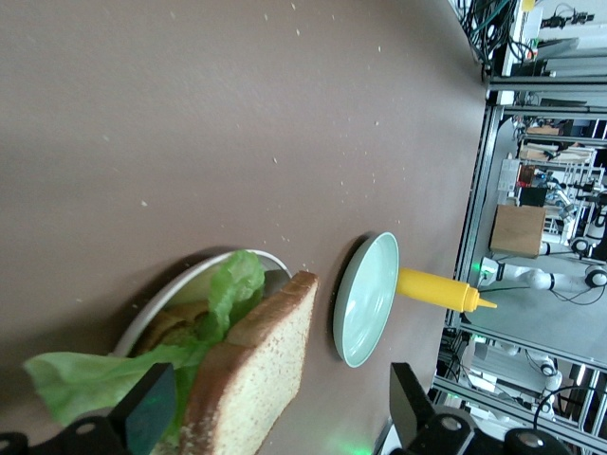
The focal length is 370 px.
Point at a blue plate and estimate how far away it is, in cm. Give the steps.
Location: (365, 294)
Endpoints: (346, 363), (383, 233)
Size in the image = sqrt((383 - 346)**2 + (363 - 233)**2) = 135 px
Actual size ~ 19.4 cm
Distance from the camera = focal length * actual size / size in the image = 370 * 19.4 / 135 = 53.2 cm
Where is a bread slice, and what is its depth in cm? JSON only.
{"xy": [249, 374], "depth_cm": 20.9}
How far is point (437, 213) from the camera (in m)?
0.958
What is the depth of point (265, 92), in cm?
28.8
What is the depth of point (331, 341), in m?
0.504
